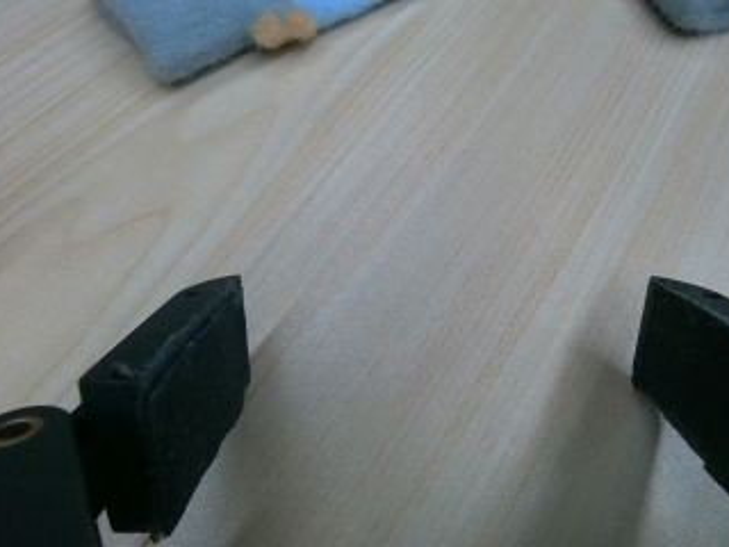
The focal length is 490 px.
Prompt: Determine the distance from the point at (721, 226) to the point at (217, 297).
(A) 11.6 cm
(B) 5.3 cm
Response: (A)

Prompt: How far into the scene is the point at (19, 124), counting from the camera?
(A) 9.5 cm
(B) 14.1 cm
Response: (B)

Prompt: Tell me if the point at (10, 372) is farther away than the point at (217, 297).
(A) Yes
(B) No
Response: (A)

